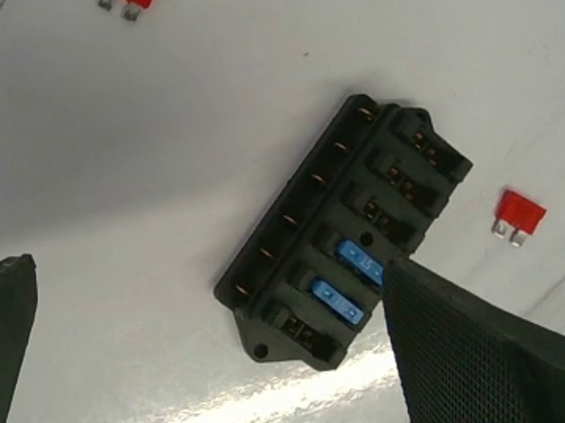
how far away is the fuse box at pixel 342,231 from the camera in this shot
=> 8 in from the camera.
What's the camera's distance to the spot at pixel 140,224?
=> 9 in.
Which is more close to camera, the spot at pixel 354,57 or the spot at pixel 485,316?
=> The spot at pixel 485,316.
